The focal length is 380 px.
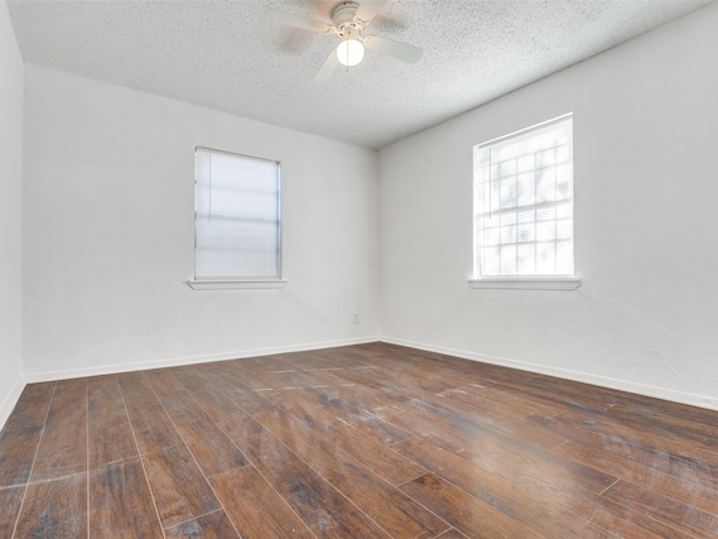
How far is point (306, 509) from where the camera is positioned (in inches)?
52.2

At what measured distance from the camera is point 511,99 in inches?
140

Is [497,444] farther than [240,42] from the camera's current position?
No

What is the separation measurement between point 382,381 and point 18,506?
7.25 ft

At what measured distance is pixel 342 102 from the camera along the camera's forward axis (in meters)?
3.71

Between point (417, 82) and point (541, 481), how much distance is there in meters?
3.09

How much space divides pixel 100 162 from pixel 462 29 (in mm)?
3111

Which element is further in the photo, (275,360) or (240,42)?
(275,360)

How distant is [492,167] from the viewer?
381cm

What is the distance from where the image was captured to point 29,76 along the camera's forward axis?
2908 mm

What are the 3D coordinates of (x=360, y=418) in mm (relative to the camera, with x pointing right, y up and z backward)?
(4, -872, -2203)

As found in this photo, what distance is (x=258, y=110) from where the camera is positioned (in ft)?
12.5

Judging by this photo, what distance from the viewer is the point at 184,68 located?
303 cm

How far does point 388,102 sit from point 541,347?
8.84ft

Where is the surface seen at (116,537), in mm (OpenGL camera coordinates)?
(-771, -849, -1163)

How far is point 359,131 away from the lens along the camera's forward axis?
448cm

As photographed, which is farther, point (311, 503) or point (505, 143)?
point (505, 143)

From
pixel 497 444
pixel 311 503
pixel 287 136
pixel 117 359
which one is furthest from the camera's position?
pixel 287 136

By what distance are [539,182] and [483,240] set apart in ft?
2.46

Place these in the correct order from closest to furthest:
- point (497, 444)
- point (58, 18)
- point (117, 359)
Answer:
point (497, 444), point (58, 18), point (117, 359)

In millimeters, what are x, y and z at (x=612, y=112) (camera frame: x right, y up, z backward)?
(1900, 1176, -2905)

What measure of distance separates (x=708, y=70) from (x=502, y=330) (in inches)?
91.6

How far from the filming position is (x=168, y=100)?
3.53 meters
